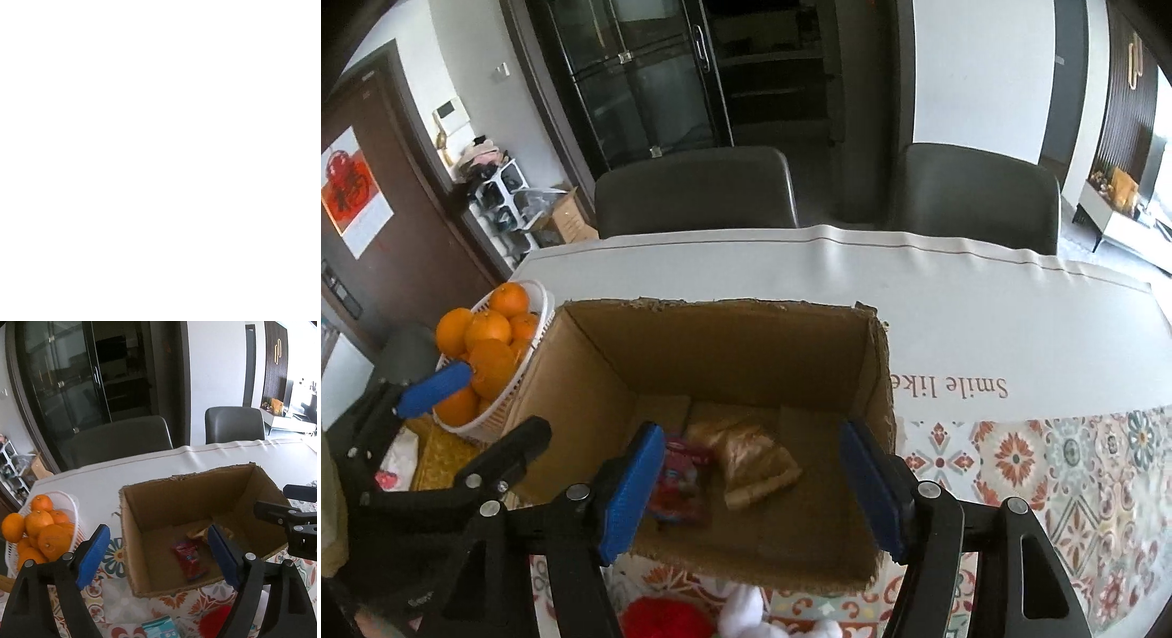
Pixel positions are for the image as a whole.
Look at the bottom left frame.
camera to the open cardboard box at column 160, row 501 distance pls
The camera is 239 millimeters from the open cardboard box at column 160, row 501.
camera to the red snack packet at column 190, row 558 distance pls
The camera is 232 millimeters from the red snack packet at column 190, row 558.
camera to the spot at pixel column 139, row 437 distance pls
The camera is 507 millimeters from the spot at pixel column 139, row 437.
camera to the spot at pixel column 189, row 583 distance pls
The camera is 221 millimeters from the spot at pixel column 189, row 583.
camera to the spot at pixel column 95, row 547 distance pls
The camera is 87 millimeters from the spot at pixel column 95, row 547.
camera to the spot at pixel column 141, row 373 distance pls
The camera is 1200 millimeters from the spot at pixel column 141, row 373.
